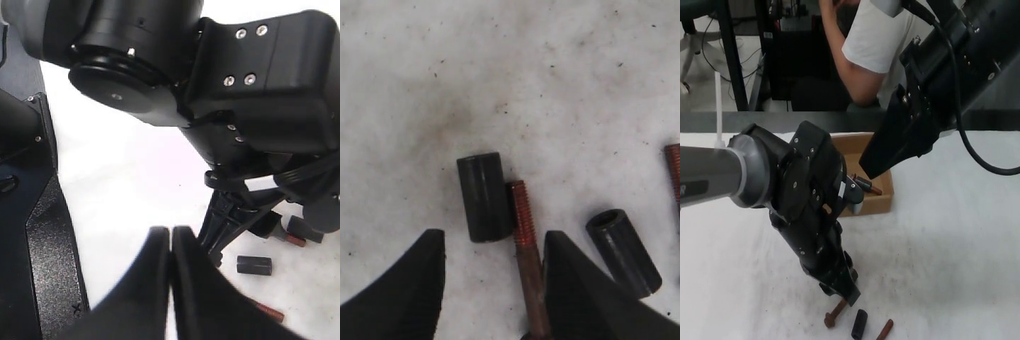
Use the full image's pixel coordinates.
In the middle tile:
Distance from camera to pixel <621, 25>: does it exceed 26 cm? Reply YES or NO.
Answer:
NO
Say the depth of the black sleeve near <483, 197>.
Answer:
13.3 cm
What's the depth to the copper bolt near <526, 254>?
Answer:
14.3 cm
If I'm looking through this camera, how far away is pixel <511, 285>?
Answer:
15.2 cm
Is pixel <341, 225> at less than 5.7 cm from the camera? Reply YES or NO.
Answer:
NO
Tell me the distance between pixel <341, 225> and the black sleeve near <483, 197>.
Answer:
5.8 cm
